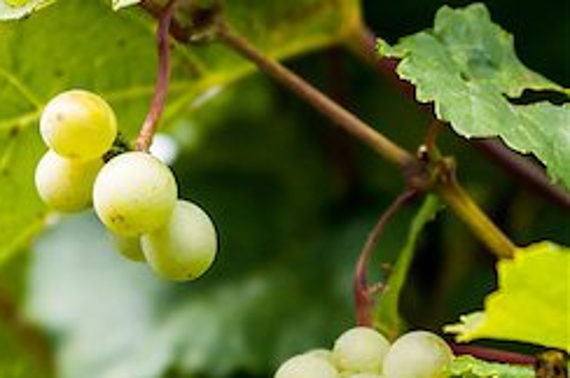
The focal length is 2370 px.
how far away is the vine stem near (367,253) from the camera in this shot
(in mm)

450 mm.

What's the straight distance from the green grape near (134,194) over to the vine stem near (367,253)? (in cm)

Best guess: 7.4 cm.

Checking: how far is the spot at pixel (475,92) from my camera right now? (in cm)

About 43.1 cm.

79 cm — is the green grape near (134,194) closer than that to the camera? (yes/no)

yes

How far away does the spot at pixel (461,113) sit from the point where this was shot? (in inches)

It's about 16.5 in away.

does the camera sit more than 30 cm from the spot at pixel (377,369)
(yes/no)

yes

